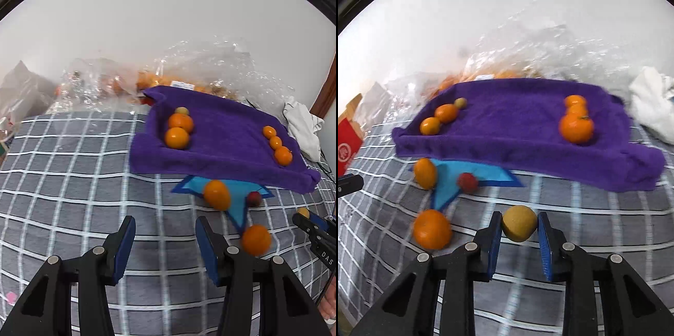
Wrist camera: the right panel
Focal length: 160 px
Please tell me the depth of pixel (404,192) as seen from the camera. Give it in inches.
Approx. 7 inches.

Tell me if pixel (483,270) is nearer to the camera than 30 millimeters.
No.

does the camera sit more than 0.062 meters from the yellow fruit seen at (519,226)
Yes.

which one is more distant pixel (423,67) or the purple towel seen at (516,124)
Pixel (423,67).

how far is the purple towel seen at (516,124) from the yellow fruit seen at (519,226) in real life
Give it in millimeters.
Approx. 172 millimeters.

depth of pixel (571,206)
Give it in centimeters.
Approx. 14 centimeters.

